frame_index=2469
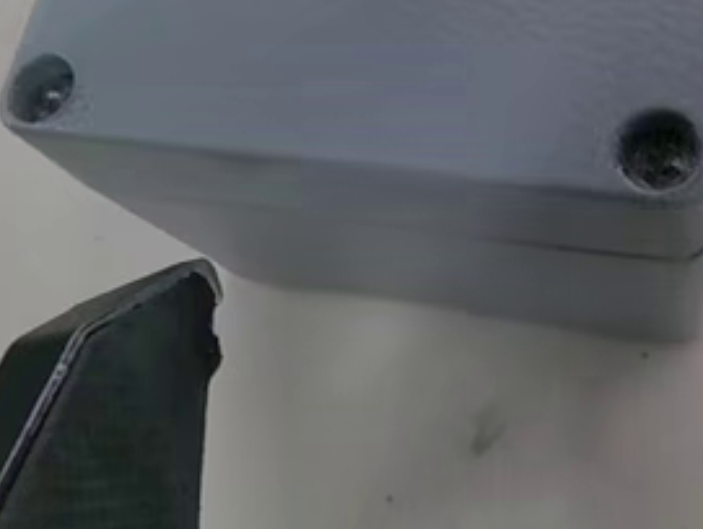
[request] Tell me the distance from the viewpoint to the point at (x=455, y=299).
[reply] 12.4 centimeters.
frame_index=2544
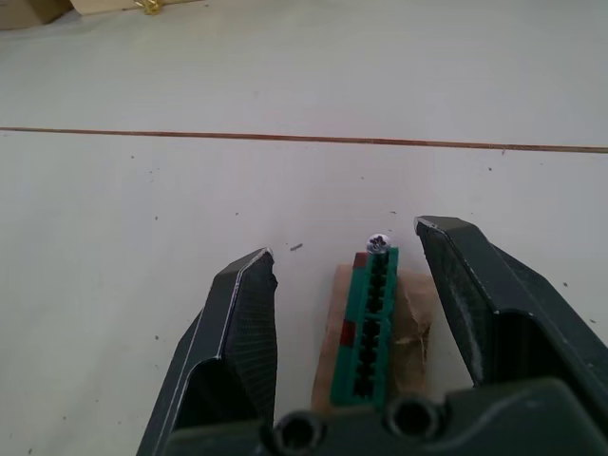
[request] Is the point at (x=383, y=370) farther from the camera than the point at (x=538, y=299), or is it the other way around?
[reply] The point at (x=383, y=370).
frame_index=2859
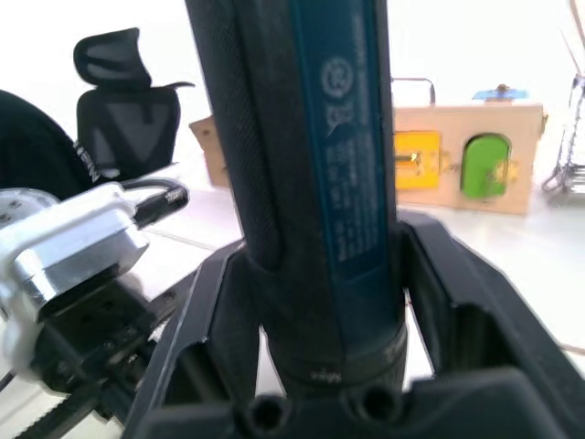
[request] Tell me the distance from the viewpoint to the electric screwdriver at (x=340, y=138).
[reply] 6.0 centimeters.
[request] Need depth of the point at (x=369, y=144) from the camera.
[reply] 6.3 centimeters.
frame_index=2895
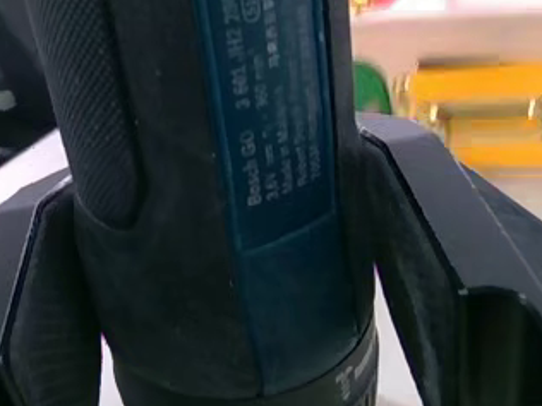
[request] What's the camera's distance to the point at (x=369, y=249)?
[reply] 8.7 centimeters.
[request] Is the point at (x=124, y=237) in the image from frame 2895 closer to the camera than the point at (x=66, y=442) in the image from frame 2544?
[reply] Yes.
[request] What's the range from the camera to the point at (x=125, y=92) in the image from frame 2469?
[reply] 9.2 centimeters.
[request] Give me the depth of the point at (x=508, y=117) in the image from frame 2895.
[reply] 43.9 centimeters.
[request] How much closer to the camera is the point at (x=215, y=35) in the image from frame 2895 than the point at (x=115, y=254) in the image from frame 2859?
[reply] 7.8 centimeters.
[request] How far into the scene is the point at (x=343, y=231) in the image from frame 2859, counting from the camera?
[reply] 6.6 centimeters.
